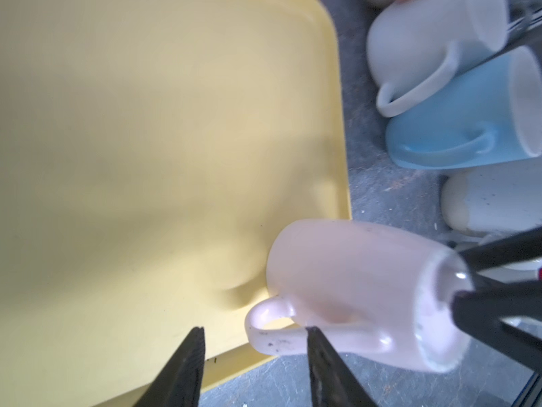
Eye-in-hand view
1. Would moving the gripper rightward in the image take it from the handle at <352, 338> toward the blue mug at <481, 123>?
Yes
2. If the handle drifted to the left in the image and the blue mug at <481, 123> didn't move, would the two get closer horizontally?
No
3. If you had to point to where the yellow tray at <138, 128> isn't, would you point right or left of centre?
Right
